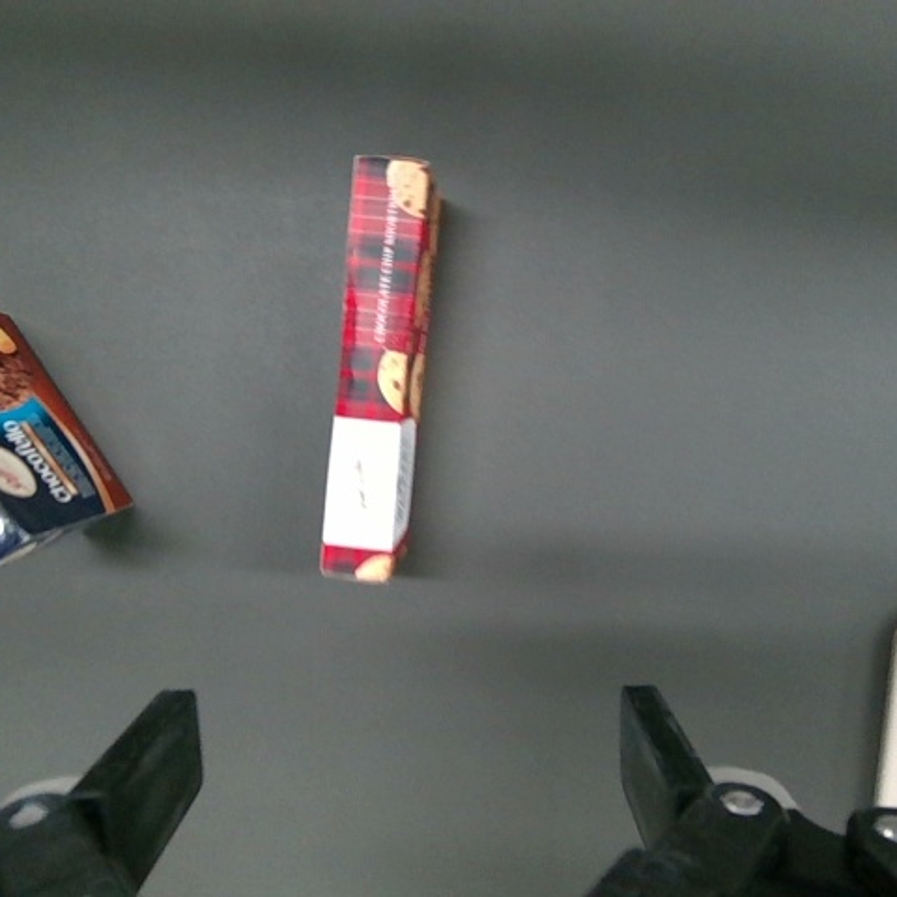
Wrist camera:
Q: Find the offset of the box at 380,421 from the fingertip point, expressed in the gripper frame.
Options: left: 29mm, up: 33mm and forward: 240mm | left: 29mm, down: 33mm and forward: 240mm | right: 29mm, up: 33mm and forward: 240mm | right: 29mm, down: 33mm and forward: 240mm
A: left: 29mm, up: 33mm and forward: 240mm
